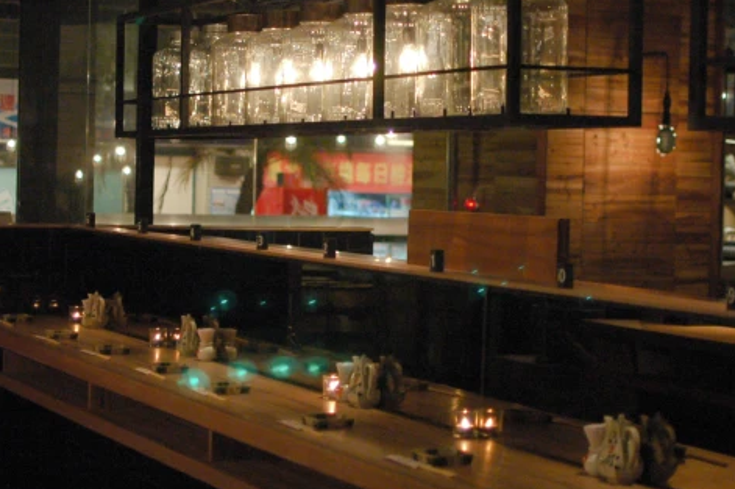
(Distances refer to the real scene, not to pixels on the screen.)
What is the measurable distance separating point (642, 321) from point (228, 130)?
6.29 feet

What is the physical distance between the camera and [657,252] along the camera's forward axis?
9.17m

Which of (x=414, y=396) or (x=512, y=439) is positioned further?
(x=414, y=396)

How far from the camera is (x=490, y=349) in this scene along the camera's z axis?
3.81 m

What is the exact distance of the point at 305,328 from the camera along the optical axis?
4.78 m

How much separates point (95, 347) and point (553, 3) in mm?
2349

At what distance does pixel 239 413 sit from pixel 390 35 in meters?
1.12

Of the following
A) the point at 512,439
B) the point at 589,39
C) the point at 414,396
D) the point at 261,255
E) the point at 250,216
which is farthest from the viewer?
the point at 250,216

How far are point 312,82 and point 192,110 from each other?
0.99m

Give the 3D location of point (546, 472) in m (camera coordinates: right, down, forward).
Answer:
(0.38, 0.49, 3.02)

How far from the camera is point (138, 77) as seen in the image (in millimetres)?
6047

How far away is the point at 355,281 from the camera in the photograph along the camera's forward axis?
4.39 meters

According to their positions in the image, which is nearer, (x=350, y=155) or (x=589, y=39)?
(x=589, y=39)

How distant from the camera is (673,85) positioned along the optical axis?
916cm

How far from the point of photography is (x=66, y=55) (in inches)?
351

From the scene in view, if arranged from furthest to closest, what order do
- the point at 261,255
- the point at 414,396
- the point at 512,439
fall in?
the point at 261,255 → the point at 414,396 → the point at 512,439

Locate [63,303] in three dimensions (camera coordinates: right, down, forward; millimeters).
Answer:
(-1422, 278, 6473)

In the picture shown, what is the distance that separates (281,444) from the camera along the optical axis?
3.52 metres

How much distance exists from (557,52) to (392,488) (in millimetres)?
1164

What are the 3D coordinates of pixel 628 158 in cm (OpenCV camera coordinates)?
(167, -55, 907)

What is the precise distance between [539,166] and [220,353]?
175 inches

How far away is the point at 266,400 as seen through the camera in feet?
13.1

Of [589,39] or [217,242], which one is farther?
[589,39]
